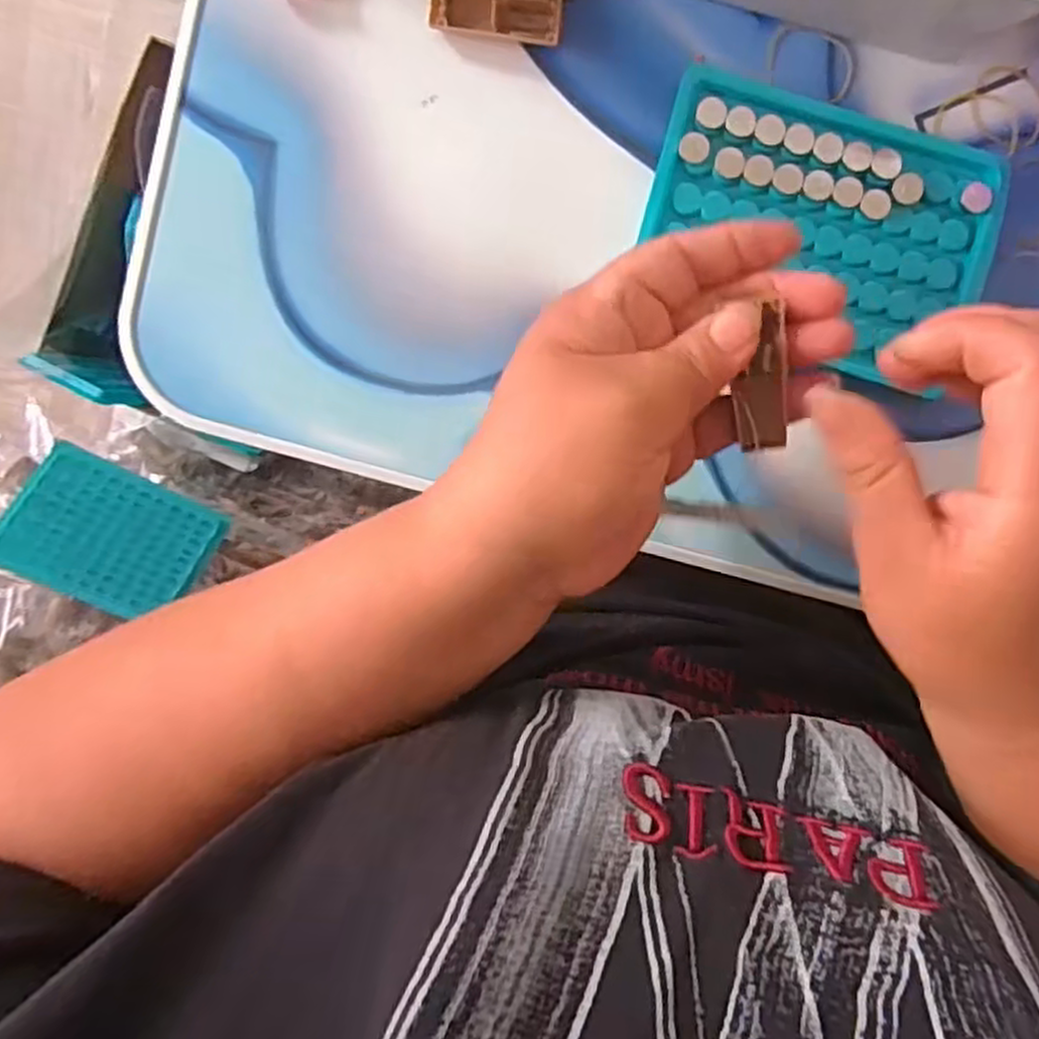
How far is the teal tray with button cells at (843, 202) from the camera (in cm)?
29.6
